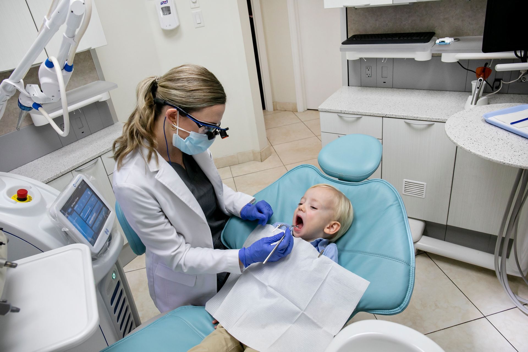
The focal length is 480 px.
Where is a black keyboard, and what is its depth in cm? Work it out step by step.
Position in the image: (390, 38)
Endpoints: (341, 43), (433, 36)
Size in pixels = sqrt((433 - 341)**2 + (43 - 36)**2) = 92 px
Physical size ~ 45.6 cm
Distance = focal length * physical size / size in pixels = 480 * 45.6 / 92 = 237.9 cm
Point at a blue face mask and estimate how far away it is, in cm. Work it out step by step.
Position in the image: (191, 141)
Endpoints: (172, 135), (209, 146)
Size in pixels = sqrt((209 - 172)**2 + (146 - 135)**2) = 39 px
Physical size ~ 12.0 cm
Distance = focal length * physical size / size in pixels = 480 * 12.0 / 39 = 147.7 cm
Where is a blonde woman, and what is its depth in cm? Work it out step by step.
Position in the image: (183, 189)
Endpoints: (164, 75), (201, 305)
Size in pixels = sqrt((201 - 164)**2 + (305 - 75)**2) = 233 px
Physical size ~ 71.2 cm
Distance = focal length * physical size / size in pixels = 480 * 71.2 / 233 = 146.7 cm
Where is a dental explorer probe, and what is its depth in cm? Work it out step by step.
Position in the image: (278, 242)
Endpoints: (263, 263), (292, 225)
Size in pixels = sqrt((292 - 263)**2 + (263 - 225)**2) = 48 px
Physical size ~ 14.2 cm
Distance = focal length * physical size / size in pixels = 480 * 14.2 / 48 = 142.0 cm
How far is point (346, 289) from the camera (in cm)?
139.6
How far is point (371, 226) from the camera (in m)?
1.548
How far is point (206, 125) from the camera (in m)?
1.461
